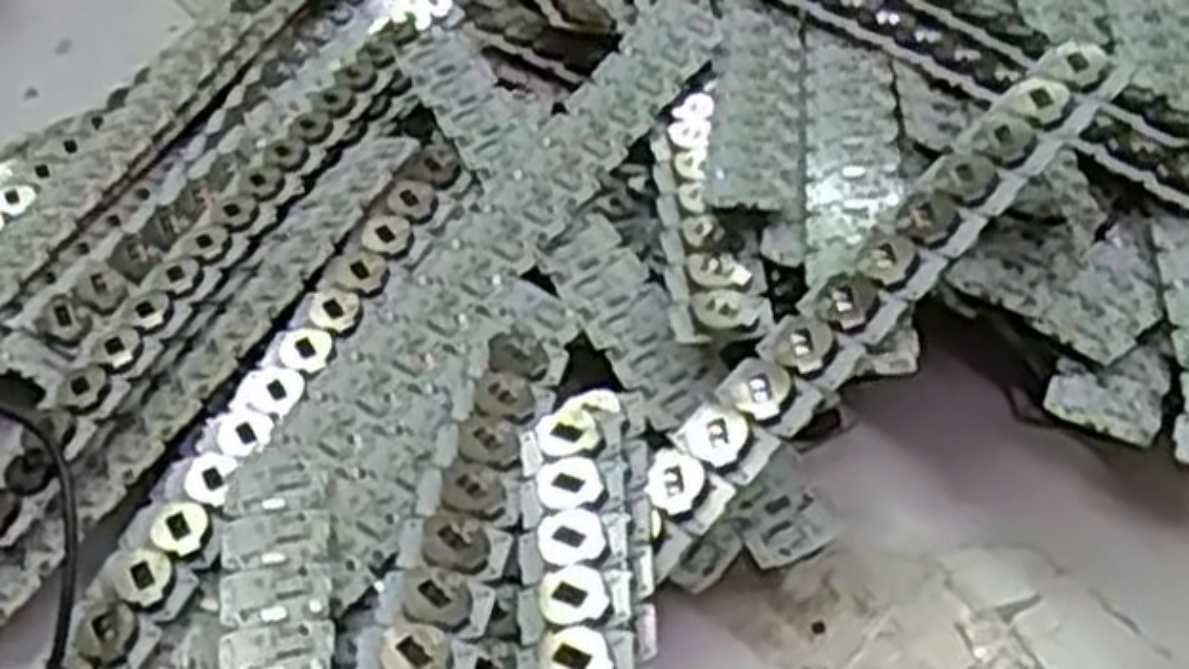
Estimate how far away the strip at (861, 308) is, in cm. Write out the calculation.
Edge pixels: (1104, 51), (651, 535)
Actual span ~ 18.9 cm
Span in the image = sqrt((1104 - 651)**2 + (535 - 51)**2) = 663 px
Focal length ~ 1420 px
Depth = focal length * actual span / span in the image = 1420 * 18.9 / 663 = 40.5 cm
